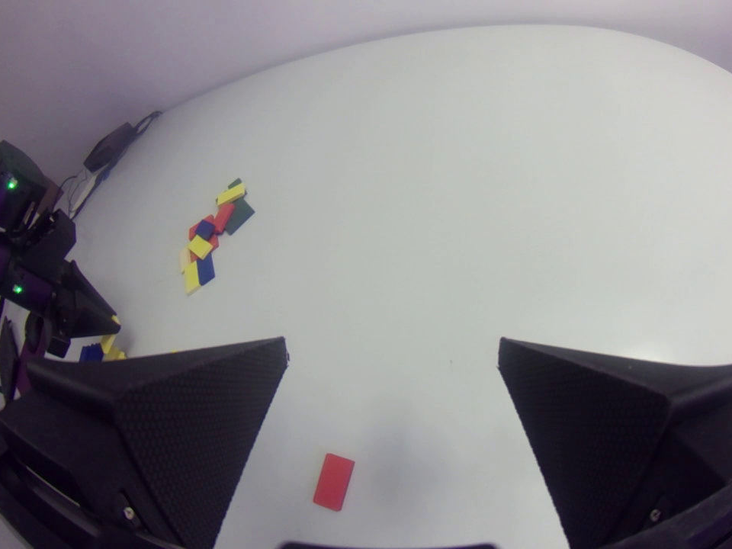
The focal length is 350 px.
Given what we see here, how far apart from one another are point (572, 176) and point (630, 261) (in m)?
0.104

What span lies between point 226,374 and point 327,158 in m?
0.375

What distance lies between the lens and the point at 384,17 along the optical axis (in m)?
0.546

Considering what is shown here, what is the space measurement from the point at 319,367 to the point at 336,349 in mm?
21

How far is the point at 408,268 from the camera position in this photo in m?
0.294

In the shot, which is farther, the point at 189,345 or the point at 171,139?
the point at 171,139

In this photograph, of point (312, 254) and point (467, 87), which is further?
point (467, 87)

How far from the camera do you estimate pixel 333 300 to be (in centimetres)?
30.4

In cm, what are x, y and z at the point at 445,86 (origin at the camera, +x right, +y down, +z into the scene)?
(10.4, -25.5, 41.6)

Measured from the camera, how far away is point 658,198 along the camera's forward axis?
234mm

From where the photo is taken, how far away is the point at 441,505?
192 mm

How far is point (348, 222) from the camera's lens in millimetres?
343

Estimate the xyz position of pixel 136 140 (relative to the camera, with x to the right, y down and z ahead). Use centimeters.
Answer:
(-71.7, -39.4, 84.1)

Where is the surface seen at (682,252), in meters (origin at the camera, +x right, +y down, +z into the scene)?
(0.265, -0.015, 0.204)

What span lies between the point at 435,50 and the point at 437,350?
0.491m

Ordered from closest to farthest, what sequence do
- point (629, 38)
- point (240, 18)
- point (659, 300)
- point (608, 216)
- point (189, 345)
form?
point (659, 300), point (608, 216), point (189, 345), point (629, 38), point (240, 18)

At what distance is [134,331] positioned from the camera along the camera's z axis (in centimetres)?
38.8

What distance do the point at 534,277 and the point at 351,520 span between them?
231 mm

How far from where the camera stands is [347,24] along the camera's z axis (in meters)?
0.575

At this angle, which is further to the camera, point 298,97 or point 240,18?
point 240,18

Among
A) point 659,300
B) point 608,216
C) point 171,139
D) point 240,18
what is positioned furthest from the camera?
point 171,139

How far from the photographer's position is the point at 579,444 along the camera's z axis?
2.49 inches

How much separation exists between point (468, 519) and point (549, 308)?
0.535 ft
